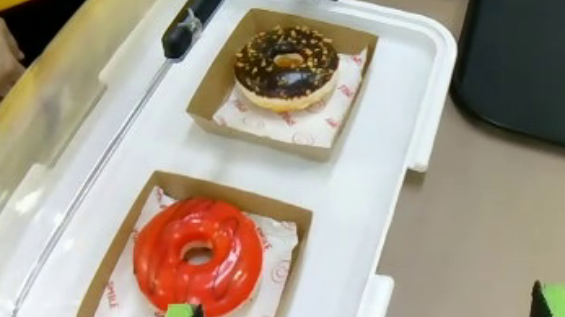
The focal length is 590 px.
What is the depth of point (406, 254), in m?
0.440
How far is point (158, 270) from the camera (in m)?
0.389
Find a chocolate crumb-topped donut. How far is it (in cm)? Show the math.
Position in the image: (285, 69)
Edge pixels: (235, 69), (336, 69)
Span in the image = 336 - 235 = 101 px
Physical span ≈ 8.9 cm
Depth = focal length × physical span / span in the image = 590 × 8.9 / 101 = 52.0 cm
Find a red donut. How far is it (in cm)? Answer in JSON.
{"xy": [196, 223], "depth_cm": 40.8}
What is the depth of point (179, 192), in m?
0.445
